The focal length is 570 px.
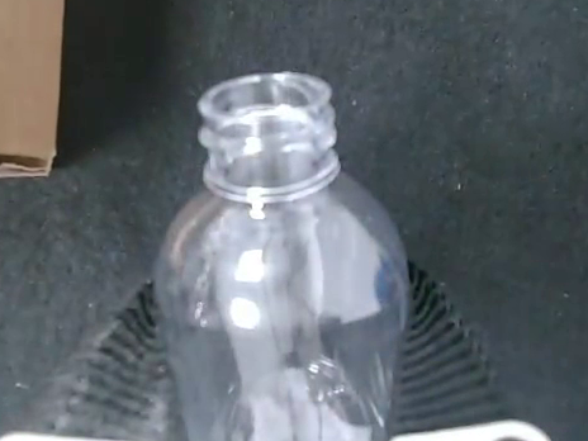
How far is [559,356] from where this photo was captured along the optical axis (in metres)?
0.17

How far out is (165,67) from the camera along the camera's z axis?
16.2 cm

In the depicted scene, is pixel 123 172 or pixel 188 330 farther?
pixel 123 172

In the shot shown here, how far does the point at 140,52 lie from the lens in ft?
0.53

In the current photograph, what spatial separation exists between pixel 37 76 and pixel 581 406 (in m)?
0.17

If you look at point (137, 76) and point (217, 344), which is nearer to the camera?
point (217, 344)

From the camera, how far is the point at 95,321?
16.7 centimetres

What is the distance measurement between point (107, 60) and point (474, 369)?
12.7 cm

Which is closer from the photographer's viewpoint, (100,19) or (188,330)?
(188,330)

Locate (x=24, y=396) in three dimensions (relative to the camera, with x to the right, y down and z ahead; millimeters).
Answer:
(-76, 49, 169)

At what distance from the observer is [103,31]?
16.1 centimetres

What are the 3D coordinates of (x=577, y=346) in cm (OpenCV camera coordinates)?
(8.3, 3.7, 16.8)

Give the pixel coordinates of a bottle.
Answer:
(271, 212)

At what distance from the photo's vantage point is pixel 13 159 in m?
0.14

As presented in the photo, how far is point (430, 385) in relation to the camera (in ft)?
0.30

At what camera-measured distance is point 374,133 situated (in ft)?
0.54

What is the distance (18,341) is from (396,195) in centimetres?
11.4
